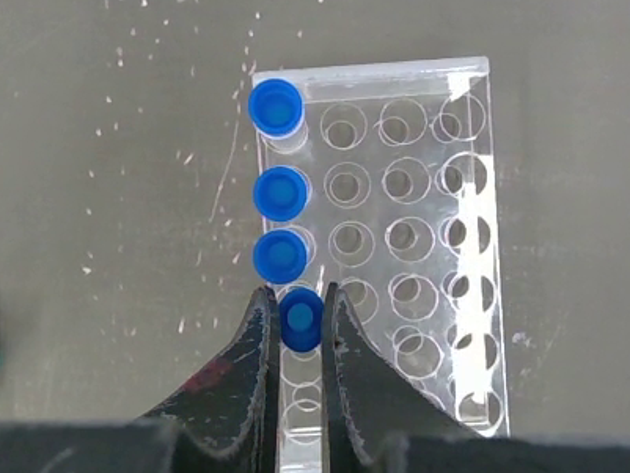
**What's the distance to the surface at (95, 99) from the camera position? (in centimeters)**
23.0 cm

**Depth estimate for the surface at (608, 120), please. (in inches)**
8.9 in

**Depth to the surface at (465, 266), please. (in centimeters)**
23.0 cm

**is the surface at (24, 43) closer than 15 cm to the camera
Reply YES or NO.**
NO

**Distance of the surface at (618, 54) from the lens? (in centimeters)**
22.4 cm

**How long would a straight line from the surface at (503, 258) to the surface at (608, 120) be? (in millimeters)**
65 mm

